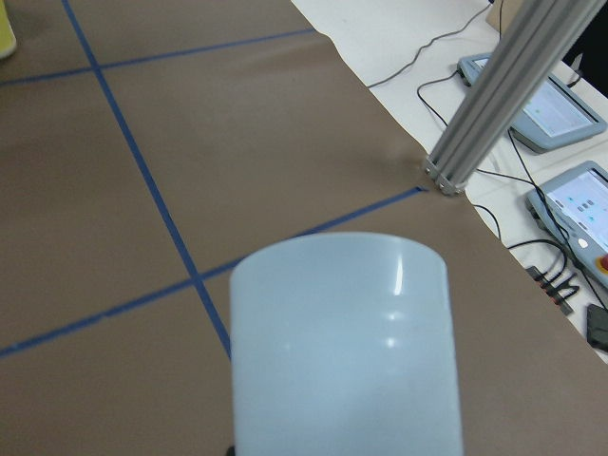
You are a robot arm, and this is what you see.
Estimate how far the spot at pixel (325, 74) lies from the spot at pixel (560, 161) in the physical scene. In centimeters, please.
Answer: 52.0 centimeters
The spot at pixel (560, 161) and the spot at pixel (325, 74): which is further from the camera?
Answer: the spot at pixel (560, 161)
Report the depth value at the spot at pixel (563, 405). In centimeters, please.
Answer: 49.9 centimeters
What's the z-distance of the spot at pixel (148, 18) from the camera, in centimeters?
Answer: 76.1 centimeters
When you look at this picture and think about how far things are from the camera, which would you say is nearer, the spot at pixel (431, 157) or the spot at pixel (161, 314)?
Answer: the spot at pixel (161, 314)
